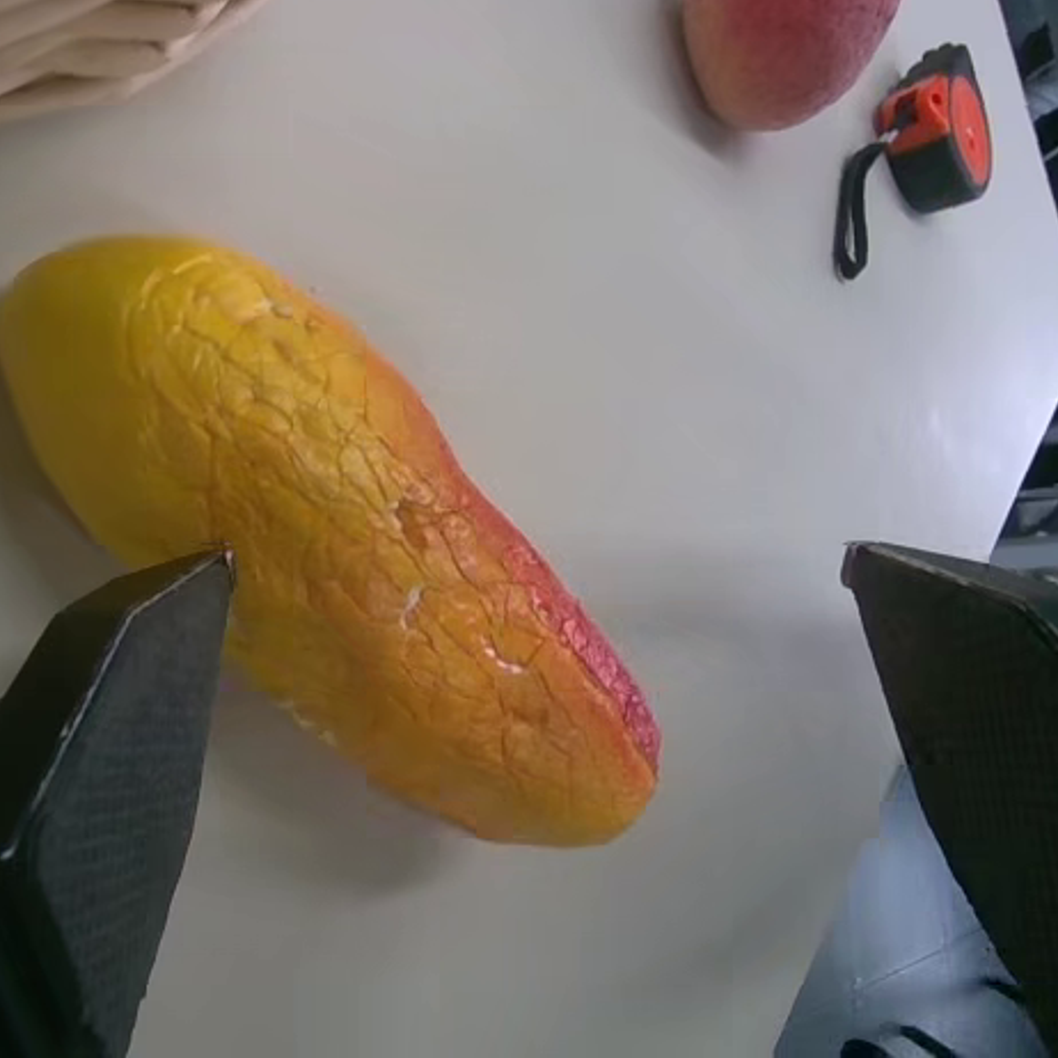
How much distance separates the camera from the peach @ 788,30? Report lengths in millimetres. around 254 millimetres
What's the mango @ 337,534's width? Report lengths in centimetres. around 4.0 centimetres
